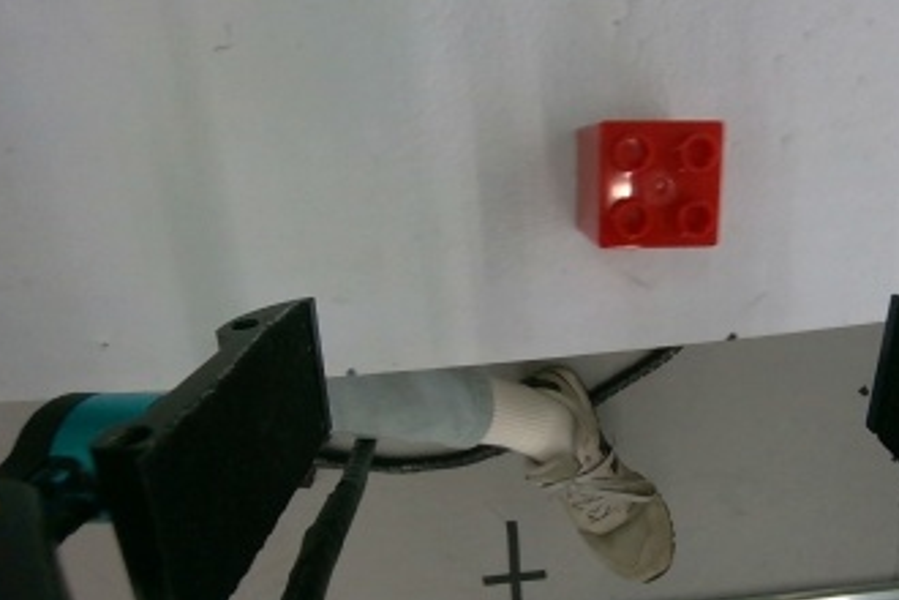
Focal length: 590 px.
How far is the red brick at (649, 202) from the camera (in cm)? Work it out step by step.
Physical span ≈ 3.1 cm
Edge pixels: (649, 121), (649, 246)
Apparent span = 246 - 121 = 125 px
Distance = focal length * physical span / apparent span = 590 * 3.1 / 125 = 14.6 cm
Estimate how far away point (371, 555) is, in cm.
77.6
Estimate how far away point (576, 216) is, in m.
0.19
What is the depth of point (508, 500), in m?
0.77
